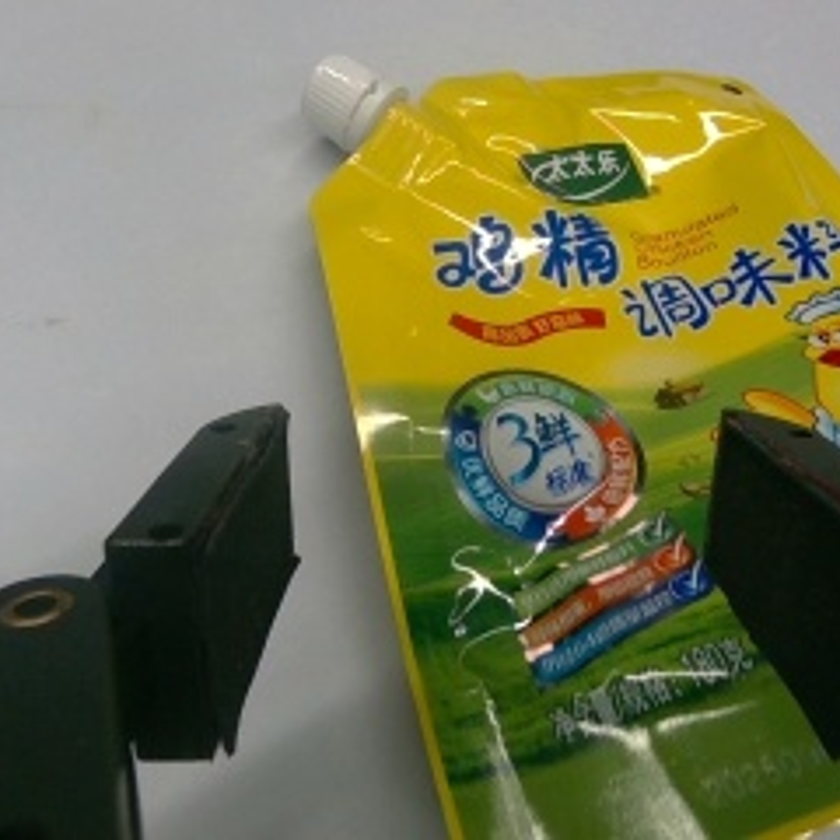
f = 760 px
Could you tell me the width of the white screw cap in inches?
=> 0.9
